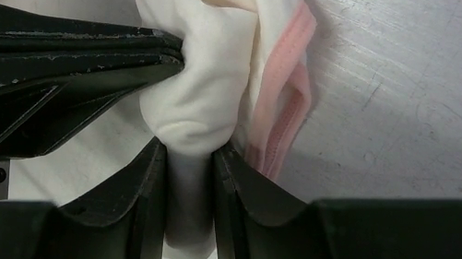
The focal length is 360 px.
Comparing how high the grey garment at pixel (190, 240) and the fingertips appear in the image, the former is lower.
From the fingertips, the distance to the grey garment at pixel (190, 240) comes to 3.9 cm.
